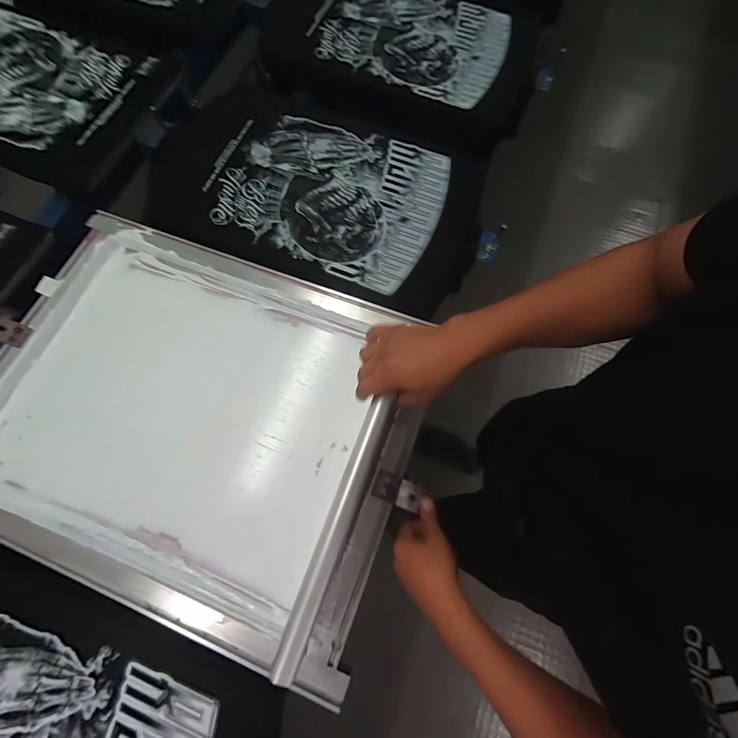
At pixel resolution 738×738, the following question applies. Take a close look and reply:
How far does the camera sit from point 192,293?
0.615 meters

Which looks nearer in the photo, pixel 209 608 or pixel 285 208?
pixel 209 608

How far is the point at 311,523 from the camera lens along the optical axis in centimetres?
49.5

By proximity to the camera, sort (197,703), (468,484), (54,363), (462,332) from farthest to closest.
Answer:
1. (468,484)
2. (54,363)
3. (197,703)
4. (462,332)

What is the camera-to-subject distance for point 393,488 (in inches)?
18.91

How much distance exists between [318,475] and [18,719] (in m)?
0.480

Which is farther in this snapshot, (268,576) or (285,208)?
(285,208)

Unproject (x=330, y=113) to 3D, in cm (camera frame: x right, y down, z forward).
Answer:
(-9.2, -61.5, 80.9)

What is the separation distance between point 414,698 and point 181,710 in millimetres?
1197

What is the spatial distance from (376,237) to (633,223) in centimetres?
179.7

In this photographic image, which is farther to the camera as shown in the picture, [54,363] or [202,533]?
[54,363]

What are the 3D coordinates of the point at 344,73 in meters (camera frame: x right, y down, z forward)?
(-0.058, -0.696, 0.792)

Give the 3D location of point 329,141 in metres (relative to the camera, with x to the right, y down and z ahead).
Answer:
(-0.085, -0.491, 0.726)

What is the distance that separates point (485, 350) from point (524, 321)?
0.172 feet

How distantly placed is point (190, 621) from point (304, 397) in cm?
32.7

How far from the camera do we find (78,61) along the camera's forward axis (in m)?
0.766

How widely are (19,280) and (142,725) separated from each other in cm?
73.6

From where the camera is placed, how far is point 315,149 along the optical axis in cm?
71.8

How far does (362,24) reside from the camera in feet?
2.709

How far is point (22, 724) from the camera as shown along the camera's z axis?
43.3cm

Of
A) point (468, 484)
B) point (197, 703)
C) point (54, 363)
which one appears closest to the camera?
point (197, 703)

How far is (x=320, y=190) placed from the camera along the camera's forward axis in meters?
0.686

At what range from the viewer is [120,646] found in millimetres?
467
